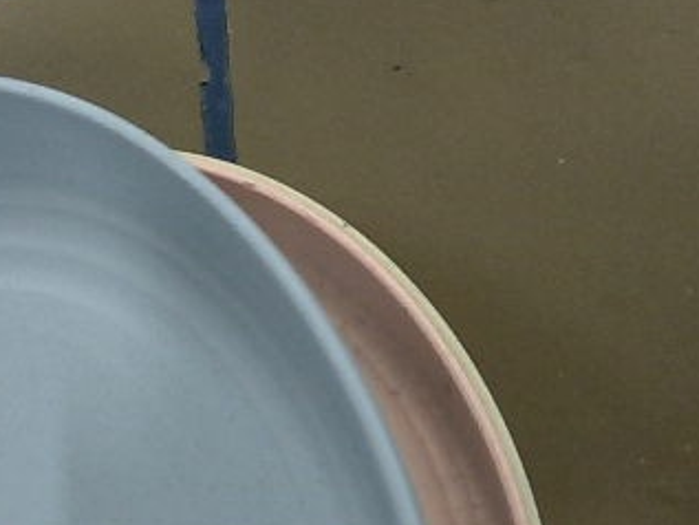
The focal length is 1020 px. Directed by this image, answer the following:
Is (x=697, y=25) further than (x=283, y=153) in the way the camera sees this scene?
No

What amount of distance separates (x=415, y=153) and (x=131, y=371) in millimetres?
101

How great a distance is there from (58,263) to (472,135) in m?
0.11

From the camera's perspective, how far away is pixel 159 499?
0.19m

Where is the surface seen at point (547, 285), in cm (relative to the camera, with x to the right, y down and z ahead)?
(4.7, 0.5, 24.3)

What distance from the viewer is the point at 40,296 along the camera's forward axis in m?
0.20

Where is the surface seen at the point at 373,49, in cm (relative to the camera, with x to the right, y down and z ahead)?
(0.6, -5.6, 26.6)

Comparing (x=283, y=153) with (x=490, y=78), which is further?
(x=283, y=153)

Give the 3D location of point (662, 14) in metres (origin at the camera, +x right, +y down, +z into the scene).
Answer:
(0.074, -0.059, 0.238)

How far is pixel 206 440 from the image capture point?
0.611 feet

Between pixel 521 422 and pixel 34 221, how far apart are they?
120mm

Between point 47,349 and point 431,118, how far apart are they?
0.11 m

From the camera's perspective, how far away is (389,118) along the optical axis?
0.26m

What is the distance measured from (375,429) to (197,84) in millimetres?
153

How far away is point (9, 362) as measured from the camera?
20.2 centimetres

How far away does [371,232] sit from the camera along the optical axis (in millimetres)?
262

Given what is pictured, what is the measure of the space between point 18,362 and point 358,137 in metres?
0.11

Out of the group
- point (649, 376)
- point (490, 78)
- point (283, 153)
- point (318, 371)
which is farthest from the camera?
point (283, 153)

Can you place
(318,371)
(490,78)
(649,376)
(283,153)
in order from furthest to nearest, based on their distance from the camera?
(283,153), (490,78), (649,376), (318,371)

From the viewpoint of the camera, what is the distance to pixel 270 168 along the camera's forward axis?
0.902 ft

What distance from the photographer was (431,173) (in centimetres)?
25.7

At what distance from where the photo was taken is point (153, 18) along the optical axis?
0.29 metres

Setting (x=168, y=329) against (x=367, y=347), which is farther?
(x=367, y=347)
